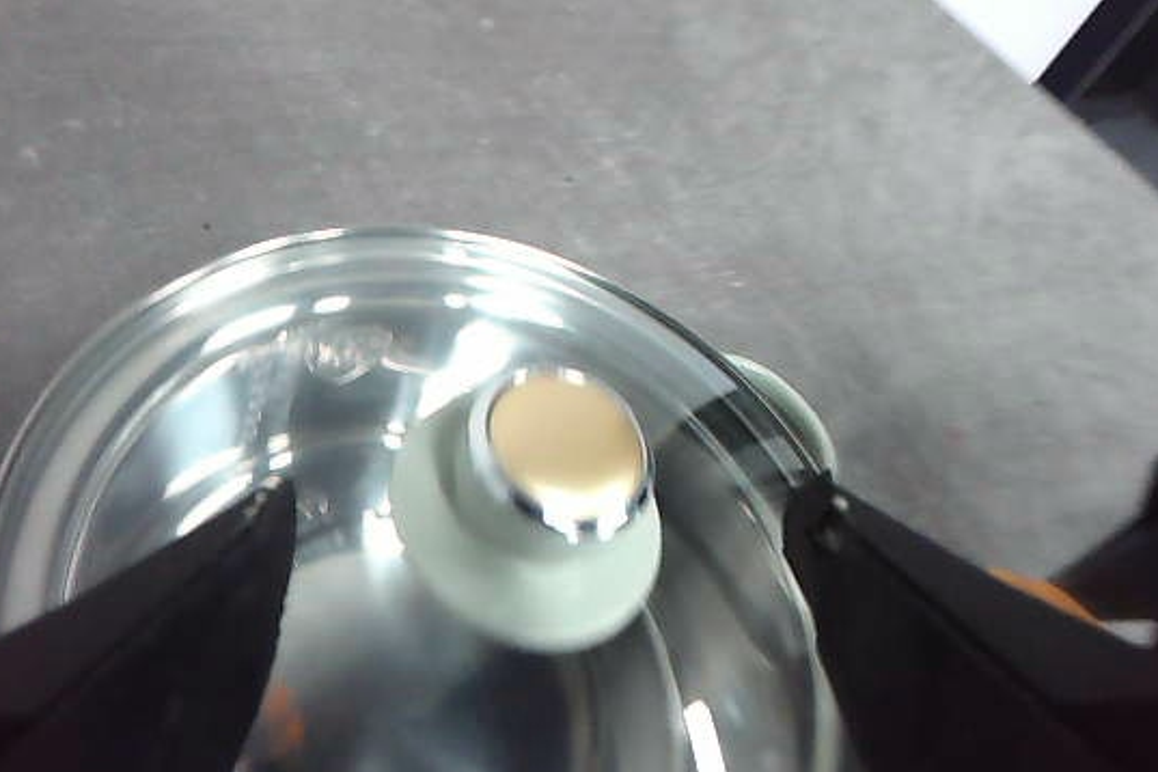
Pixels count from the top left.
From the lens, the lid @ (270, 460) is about 30.5 centimeters away.
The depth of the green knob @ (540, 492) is 21.4 centimeters.
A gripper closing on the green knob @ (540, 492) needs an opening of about 5.9 centimeters.
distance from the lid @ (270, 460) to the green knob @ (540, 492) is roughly 12.5 centimeters
